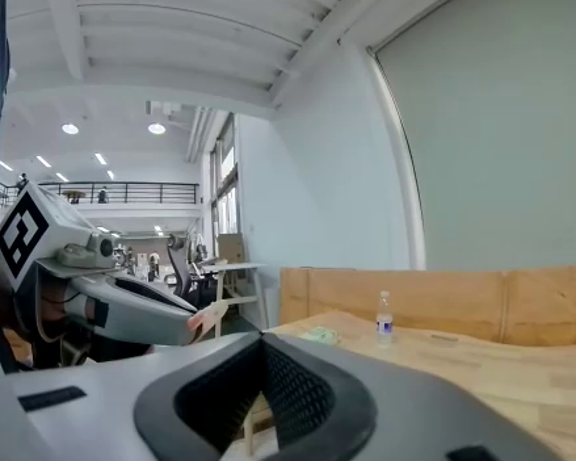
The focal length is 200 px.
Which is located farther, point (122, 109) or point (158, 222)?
point (158, 222)

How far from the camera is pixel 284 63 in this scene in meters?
1.679

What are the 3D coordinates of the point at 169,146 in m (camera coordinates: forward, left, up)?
(5.393, 3.663, 2.704)

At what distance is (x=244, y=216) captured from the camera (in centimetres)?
287.0

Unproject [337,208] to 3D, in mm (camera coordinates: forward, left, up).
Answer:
(1394, -353, 159)

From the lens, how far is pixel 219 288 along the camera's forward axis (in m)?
1.688

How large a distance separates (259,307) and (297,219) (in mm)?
936

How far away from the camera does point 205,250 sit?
5.024 metres

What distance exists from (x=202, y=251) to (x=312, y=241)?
163.43 inches

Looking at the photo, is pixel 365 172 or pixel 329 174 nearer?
pixel 365 172

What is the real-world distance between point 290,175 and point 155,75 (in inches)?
65.38

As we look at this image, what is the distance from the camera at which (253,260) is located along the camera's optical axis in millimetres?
2567

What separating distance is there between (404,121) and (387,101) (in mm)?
184

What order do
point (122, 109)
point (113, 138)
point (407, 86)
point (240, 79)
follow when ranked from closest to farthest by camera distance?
point (407, 86) → point (240, 79) → point (122, 109) → point (113, 138)

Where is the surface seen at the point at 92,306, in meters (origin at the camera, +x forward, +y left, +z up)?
(0.097, 0.138, -0.053)

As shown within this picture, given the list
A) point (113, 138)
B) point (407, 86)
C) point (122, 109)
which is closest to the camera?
point (407, 86)

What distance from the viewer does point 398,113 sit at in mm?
1155

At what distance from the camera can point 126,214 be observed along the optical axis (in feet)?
15.854

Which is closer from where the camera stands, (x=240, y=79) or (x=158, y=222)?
(x=240, y=79)

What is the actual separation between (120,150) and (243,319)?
239.79 inches

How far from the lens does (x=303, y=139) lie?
5.637 ft

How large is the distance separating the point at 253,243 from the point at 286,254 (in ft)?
2.559

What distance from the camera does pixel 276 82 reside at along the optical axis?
1.925 metres
